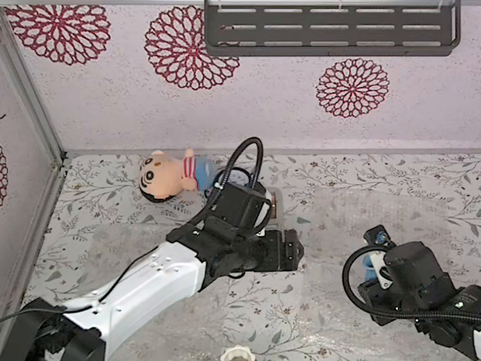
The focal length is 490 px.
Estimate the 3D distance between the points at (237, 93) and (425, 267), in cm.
67.1
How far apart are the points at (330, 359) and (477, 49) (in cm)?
72.5
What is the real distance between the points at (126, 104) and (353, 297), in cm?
75.6
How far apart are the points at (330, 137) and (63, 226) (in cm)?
67.5
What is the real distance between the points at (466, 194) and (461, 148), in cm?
16.9
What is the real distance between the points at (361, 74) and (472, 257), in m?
0.472
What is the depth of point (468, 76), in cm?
112.7
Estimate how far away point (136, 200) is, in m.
1.146
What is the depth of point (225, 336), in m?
0.931
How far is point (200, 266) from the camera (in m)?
0.603
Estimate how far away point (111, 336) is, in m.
0.486
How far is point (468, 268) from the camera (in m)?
1.032
